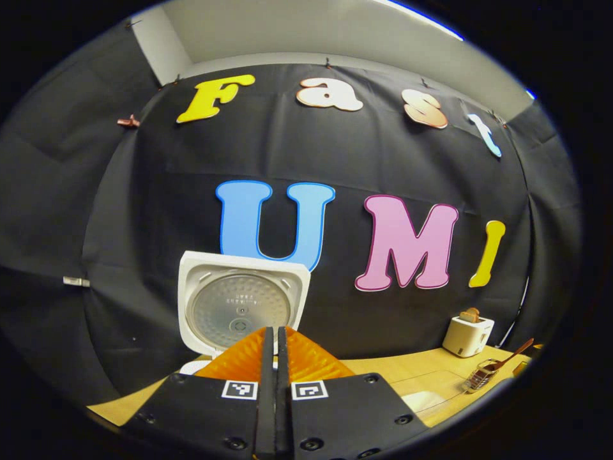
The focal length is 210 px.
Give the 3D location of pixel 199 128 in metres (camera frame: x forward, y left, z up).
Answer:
(0.559, 0.355, 0.410)

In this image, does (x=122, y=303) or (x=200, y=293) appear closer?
(x=200, y=293)

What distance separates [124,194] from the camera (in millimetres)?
501

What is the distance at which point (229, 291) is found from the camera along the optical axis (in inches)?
12.26

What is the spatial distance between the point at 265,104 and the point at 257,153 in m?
0.23

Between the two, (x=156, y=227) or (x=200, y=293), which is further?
(x=156, y=227)

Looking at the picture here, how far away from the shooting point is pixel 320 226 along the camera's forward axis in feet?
1.80

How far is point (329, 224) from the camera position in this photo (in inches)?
21.76

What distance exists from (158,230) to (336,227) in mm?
552

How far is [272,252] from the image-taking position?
0.54 metres

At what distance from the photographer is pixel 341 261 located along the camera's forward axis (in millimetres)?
553

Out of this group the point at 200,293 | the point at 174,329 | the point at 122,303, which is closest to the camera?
the point at 200,293

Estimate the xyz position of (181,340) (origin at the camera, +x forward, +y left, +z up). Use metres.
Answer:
(0.513, 0.419, -0.439)

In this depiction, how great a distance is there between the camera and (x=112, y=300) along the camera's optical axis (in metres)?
0.39

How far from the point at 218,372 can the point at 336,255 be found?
1.639ft

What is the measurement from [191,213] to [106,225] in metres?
0.33

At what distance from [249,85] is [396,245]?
0.82m

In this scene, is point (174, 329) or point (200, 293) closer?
point (200, 293)

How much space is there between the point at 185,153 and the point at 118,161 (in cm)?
30.2

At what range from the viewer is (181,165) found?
0.55 meters

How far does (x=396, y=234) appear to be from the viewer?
0.55 m

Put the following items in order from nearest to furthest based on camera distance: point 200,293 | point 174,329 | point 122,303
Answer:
point 200,293 < point 122,303 < point 174,329

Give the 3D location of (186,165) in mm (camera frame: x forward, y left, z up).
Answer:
(549, 379, 243)
